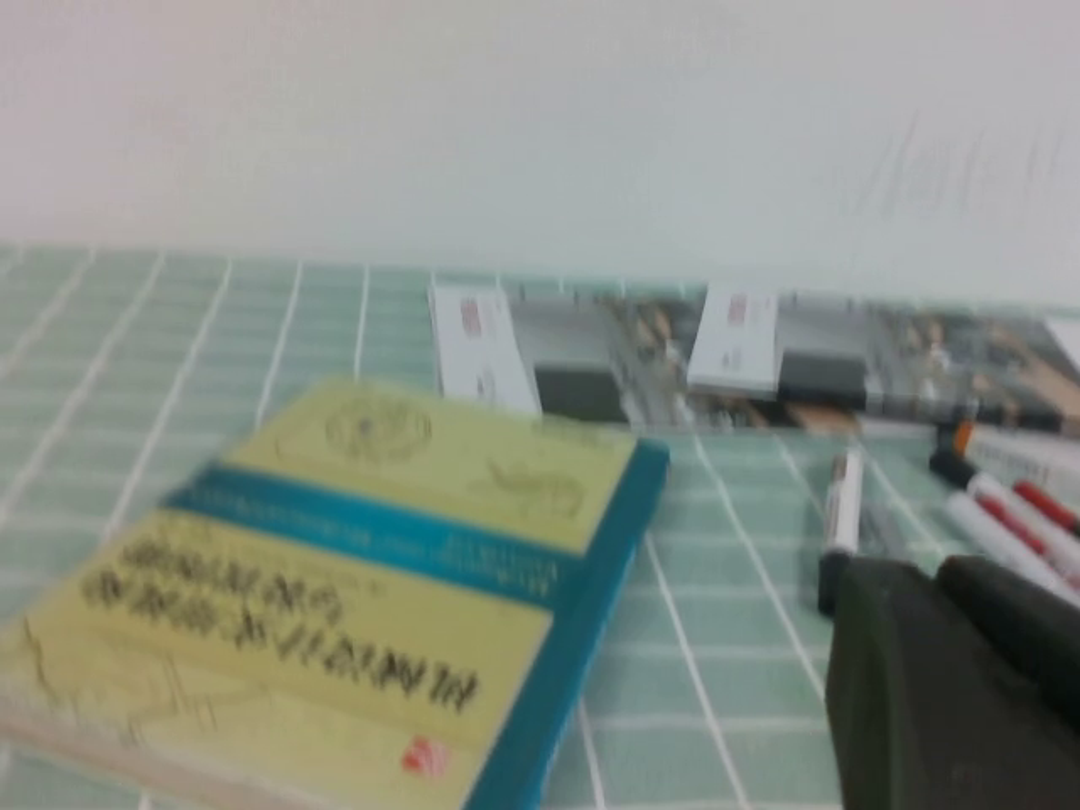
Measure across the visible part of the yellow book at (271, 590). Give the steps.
Real size ≈ 19.0 cm
Opposite edges: (94, 556), (589, 653)
Apparent size = √((589 − 94)² + (653 − 556)²) = 504 px
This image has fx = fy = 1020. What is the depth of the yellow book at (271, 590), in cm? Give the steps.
Depth = focal length × real size / apparent size = 1020 × 19.0 / 504 = 38.5 cm
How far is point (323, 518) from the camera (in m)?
0.426
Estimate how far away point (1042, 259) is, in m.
0.797
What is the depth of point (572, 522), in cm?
44.4
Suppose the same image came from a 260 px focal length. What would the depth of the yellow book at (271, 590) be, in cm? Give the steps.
Depth = focal length × real size / apparent size = 260 × 19.0 / 504 = 9.8 cm
